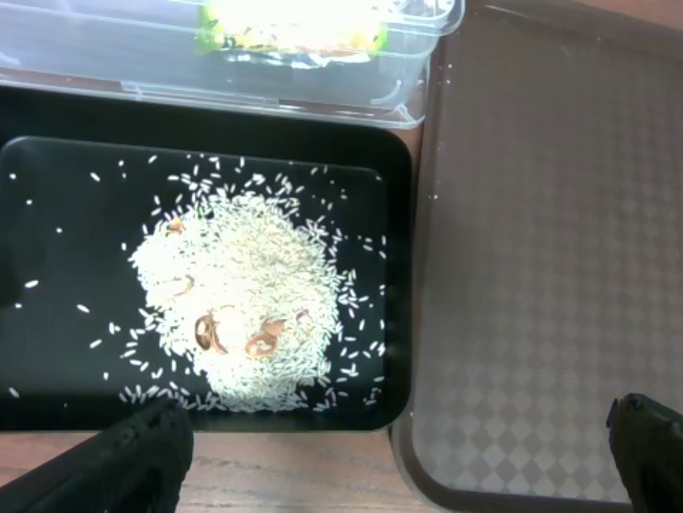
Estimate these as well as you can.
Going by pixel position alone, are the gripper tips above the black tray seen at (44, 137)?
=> no
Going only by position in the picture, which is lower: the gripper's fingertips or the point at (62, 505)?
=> the point at (62, 505)
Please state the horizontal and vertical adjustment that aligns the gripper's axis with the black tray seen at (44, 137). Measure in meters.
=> 0.228 m left, then 0.012 m up
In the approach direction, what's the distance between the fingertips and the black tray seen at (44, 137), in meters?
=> 0.228 m
